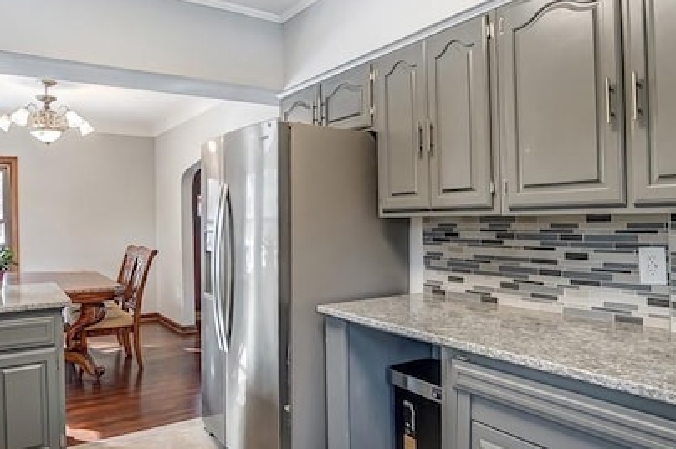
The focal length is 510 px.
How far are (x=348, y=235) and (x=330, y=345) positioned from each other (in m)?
0.54

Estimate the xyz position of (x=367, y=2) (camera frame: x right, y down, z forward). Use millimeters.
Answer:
(147, -1154, 2655)

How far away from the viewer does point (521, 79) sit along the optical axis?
74.4 inches

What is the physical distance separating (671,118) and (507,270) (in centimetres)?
99

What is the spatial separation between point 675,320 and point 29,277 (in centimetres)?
525

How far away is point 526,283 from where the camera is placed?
88.8 inches

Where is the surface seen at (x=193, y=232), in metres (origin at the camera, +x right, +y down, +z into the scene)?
(-1.72, 0.09, 5.98)

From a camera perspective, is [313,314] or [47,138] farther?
[47,138]

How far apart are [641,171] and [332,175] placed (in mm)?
1296

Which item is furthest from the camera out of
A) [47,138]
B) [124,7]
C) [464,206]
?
[47,138]

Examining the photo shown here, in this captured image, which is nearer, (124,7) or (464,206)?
(464,206)

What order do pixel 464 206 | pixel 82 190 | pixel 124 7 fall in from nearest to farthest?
pixel 464 206, pixel 124 7, pixel 82 190

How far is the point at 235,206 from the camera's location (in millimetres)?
2620

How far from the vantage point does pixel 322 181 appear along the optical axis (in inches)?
96.0

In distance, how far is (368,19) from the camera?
104 inches

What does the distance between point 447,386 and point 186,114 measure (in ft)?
15.6

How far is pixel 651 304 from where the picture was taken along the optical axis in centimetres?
185

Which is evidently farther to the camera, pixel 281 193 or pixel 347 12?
pixel 347 12

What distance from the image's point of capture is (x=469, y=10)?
2.12 m

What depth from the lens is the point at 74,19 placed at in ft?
8.26

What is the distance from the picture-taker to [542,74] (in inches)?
71.5

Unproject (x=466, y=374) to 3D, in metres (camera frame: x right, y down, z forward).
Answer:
(0.40, 0.48, 1.67)

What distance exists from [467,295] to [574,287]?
532 millimetres
